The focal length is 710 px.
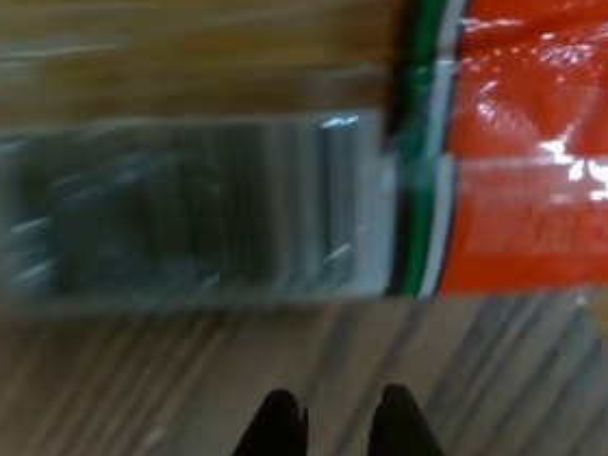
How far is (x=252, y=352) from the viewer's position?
120 millimetres

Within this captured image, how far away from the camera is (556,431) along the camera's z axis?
0.424 feet

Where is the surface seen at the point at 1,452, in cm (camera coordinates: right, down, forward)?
(-5.4, 4.0, 13.1)

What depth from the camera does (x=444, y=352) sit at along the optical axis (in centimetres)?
12.0

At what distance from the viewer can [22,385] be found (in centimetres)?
12.3

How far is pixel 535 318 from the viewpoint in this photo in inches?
4.59

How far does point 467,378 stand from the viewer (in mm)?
123

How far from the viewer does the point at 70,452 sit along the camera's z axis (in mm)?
131

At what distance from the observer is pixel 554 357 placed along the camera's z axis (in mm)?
121

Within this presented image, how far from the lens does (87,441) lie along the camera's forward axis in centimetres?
13.0

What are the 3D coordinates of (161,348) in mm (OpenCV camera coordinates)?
(-23, 20, 119)
